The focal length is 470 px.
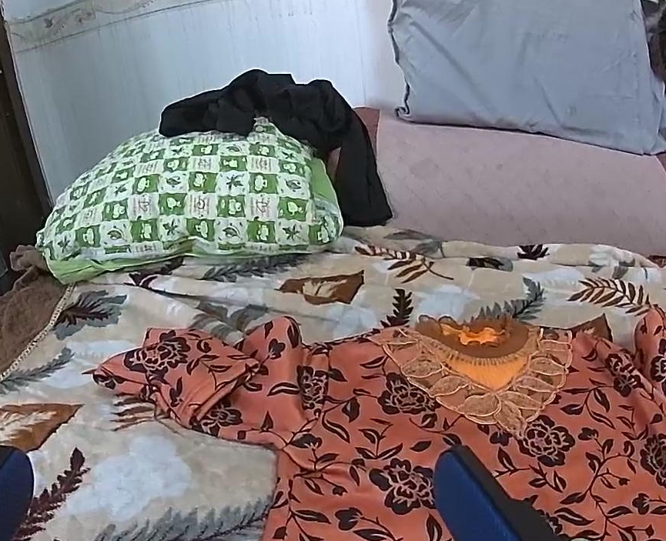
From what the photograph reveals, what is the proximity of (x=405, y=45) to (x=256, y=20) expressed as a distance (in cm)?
36.3

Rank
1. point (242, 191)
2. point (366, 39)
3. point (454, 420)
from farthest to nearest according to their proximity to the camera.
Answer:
1. point (366, 39)
2. point (242, 191)
3. point (454, 420)

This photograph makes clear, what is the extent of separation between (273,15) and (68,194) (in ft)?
2.04

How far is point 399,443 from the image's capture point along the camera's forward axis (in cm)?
46.3

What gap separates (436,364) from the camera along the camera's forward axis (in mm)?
582

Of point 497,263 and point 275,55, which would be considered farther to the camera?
point 275,55

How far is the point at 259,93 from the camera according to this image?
0.85 m

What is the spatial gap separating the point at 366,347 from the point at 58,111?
45.18 inches

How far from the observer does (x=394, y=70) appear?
101.6cm

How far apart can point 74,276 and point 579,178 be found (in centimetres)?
94.2

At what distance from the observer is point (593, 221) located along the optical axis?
0.80 metres

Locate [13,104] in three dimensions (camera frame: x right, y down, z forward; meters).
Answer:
(-0.848, -0.492, 1.034)

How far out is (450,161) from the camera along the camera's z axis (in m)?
0.85

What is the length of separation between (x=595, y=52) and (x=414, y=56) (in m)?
0.40

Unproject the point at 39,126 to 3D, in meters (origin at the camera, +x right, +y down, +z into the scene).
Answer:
(-0.851, -0.460, 1.178)

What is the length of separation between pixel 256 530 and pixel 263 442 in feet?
0.33

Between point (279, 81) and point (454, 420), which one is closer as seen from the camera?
point (454, 420)

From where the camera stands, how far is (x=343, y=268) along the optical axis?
2.614ft

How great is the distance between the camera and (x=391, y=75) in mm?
1022

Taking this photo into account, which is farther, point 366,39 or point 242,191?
point 366,39

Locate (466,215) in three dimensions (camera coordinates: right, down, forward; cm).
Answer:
(24.6, -10.0, 83.6)

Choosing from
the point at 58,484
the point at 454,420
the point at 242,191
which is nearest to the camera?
the point at 58,484

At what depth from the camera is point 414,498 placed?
40.0cm
